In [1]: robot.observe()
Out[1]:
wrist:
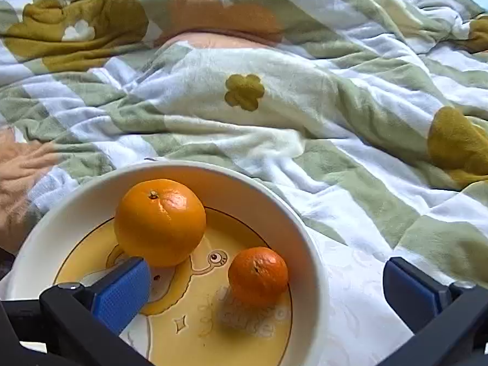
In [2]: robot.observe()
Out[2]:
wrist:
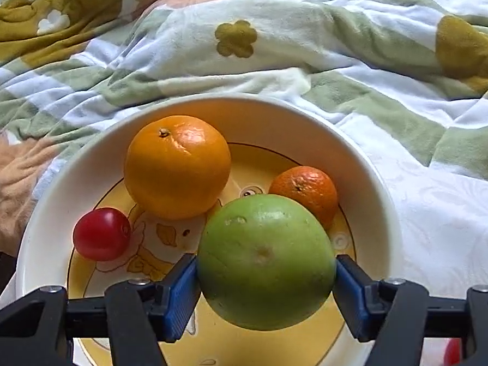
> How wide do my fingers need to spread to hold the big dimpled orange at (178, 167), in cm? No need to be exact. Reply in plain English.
The span of the big dimpled orange at (178, 167) from edge to edge is 5cm.
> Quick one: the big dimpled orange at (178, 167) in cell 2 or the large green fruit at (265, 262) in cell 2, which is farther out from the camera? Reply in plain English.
When the large green fruit at (265, 262) in cell 2 and the big dimpled orange at (178, 167) in cell 2 are compared by camera distance, the farther is the big dimpled orange.
